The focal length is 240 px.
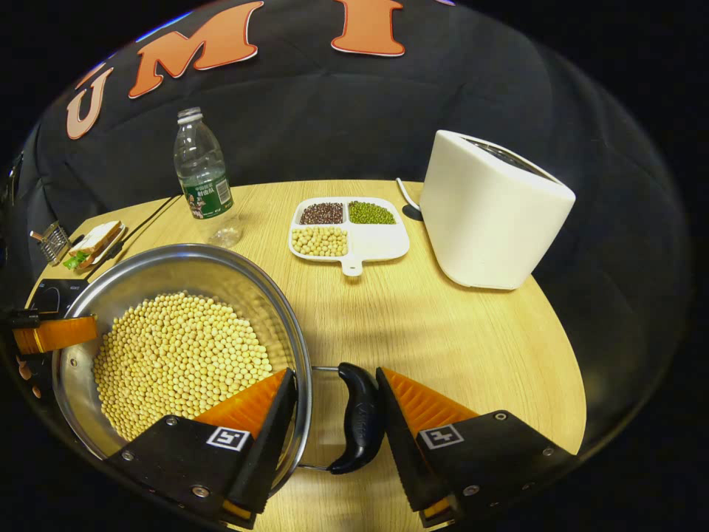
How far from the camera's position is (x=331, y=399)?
18.1 centimetres

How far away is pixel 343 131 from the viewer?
0.49 meters

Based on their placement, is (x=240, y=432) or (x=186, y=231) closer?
(x=240, y=432)

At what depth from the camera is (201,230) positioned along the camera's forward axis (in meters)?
0.29

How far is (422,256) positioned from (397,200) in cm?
17.9

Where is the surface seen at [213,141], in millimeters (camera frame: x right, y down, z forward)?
(-161, -177, 220)

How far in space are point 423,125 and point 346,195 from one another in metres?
0.30

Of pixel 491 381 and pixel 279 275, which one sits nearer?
pixel 491 381

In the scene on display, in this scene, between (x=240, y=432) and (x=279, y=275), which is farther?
(x=279, y=275)

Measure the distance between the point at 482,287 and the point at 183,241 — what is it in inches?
18.02

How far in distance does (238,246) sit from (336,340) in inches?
8.69

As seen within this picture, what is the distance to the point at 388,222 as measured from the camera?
37.0 centimetres

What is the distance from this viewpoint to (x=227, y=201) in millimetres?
285

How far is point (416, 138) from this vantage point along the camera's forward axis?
1.671 feet

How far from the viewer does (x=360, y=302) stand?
0.27 meters

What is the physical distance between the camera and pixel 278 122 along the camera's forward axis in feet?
1.46

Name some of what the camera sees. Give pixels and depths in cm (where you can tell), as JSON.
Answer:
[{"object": "black handle", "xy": [364, 417], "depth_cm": 9.2}, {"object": "white appliance", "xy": [490, 211], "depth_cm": 20.9}, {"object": "pot", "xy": [191, 258]}]

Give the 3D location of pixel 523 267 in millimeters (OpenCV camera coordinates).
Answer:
(216, -4, 256)
